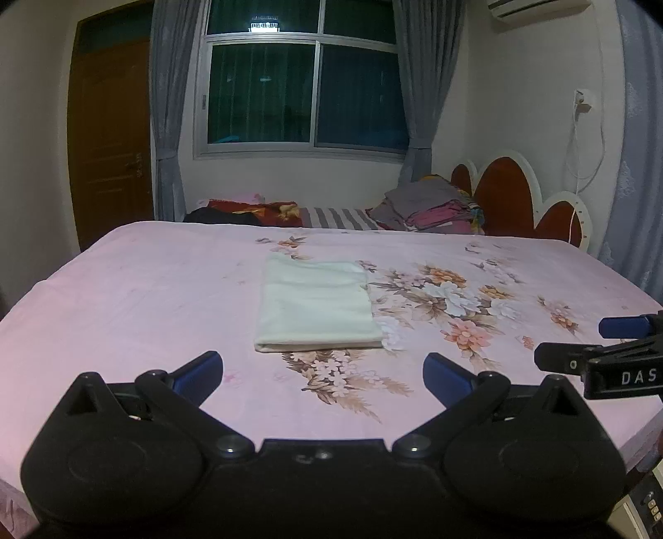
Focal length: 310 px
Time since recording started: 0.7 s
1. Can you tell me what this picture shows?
A black gripper with blue-tipped fingers faces a bed where a folded pale cloth lies on a pink flowered sheet.
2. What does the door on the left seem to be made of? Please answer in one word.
Wood
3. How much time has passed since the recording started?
0.7 seconds have passed since the recording started.
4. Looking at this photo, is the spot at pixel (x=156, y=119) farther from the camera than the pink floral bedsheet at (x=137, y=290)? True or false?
True
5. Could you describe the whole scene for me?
This is a bedroom with a large bed in the foreground, covered by a pink floral sheet with a folded pale cloth on top. Behind it are a window framed by grey curtains, a brown door on the left, and piles of fabric near a red scalloped headboard. Part of an air conditioner shows high on the wall, and a black gripper reaches in from the bottom.
